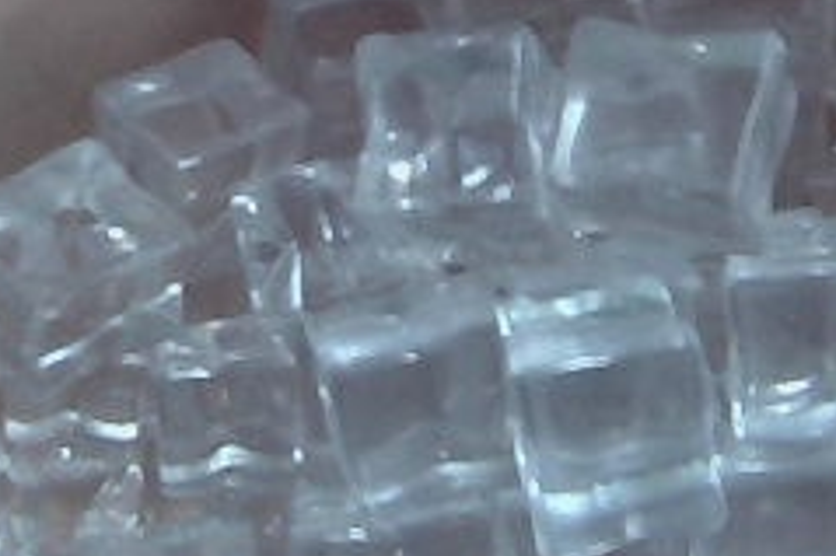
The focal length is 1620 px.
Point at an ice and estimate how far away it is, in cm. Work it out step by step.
Position in the image: (613, 438)
Edges: (596, 274), (626, 538)
Span in pixels = √((626 − 596)² + (538 − 274)²) = 266 px
True span ≈ 3.3 cm
Depth = focal length × true span ÷ span in pixels = 1620 × 3.3 ÷ 266 = 20.1 cm
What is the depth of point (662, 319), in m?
0.191
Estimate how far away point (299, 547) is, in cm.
19.5
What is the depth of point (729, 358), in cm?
19.3
